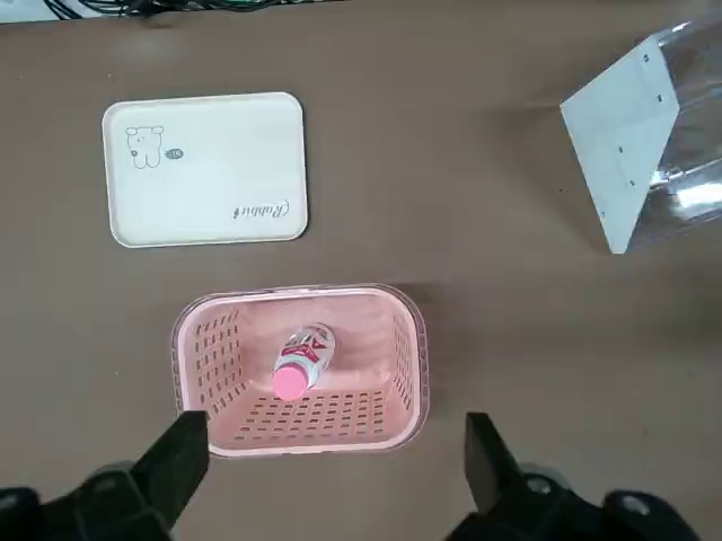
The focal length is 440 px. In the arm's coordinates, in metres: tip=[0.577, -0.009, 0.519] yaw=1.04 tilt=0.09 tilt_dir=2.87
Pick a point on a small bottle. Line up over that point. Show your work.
Small bottle: at (305, 357)
Where the gripper would land: (371, 295)
Offset right in the picture ≈ -0.073 m
Offset up in the picture ≈ -0.057 m
Picture right, in the arm's axes = (cos(yaw), sin(yaw)) = (cos(1.04), sin(1.04)) = (0.506, 0.862)
Picture up, in the arm's axes = (-sin(yaw), cos(yaw)) = (-0.862, 0.506)
Move = offset right * picture right + offset up * picture up = -0.073 * (0.506, 0.862) + (-0.057) * (-0.862, 0.506) = (0.012, -0.092) m
Goal = tip + move = (0.577, -0.009) + (0.012, -0.092) = (0.589, -0.101) m
Distance to move = sqrt(0.012^2 + (-0.092)^2) = 0.093 m
Lined up already (within 0.02 m)? 0.093 >= 0.02, so no
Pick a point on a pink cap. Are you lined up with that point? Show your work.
Pink cap: at (289, 378)
Where the gripper would land: (371, 295)
Offset right in the picture ≈ -0.086 m
Offset up in the picture ≈ -0.073 m
Picture right, in the arm's axes = (cos(yaw), sin(yaw)) = (cos(1.04), sin(1.04)) = (0.506, 0.862)
Picture up, in the arm's axes = (-sin(yaw), cos(yaw)) = (-0.862, 0.506)
Move = offset right * picture right + offset up * picture up = -0.086 * (0.506, 0.862) + (-0.073) * (-0.862, 0.506) = (0.019, -0.111) m
Goal = tip + move = (0.577, -0.009) + (0.019, -0.111) = (0.596, -0.120) m
Distance to move = sqrt(0.019^2 + (-0.111)^2) = 0.113 m
Lined up (within 0.02 m)? 0.113 >= 0.02, so no
